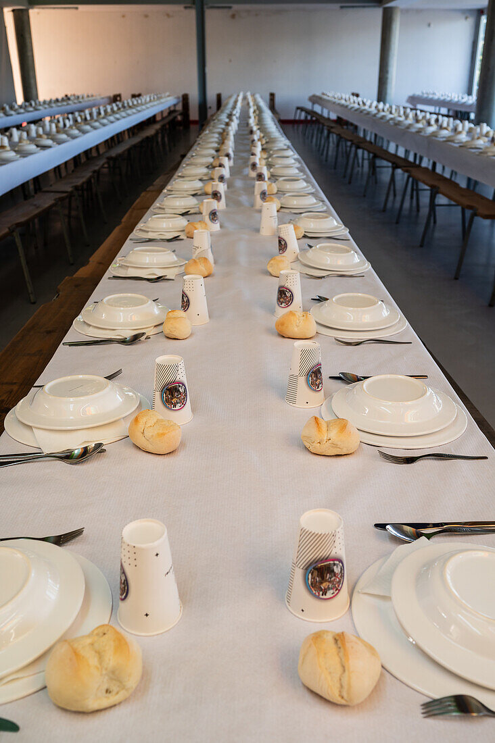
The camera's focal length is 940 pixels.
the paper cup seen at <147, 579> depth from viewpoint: 1.07 m
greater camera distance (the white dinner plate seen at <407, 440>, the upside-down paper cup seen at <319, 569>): the white dinner plate
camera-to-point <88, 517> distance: 1.30 m
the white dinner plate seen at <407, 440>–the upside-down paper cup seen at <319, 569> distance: 0.44 m
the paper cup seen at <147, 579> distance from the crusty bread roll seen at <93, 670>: 0.12 m
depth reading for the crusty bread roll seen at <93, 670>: 1.00 m
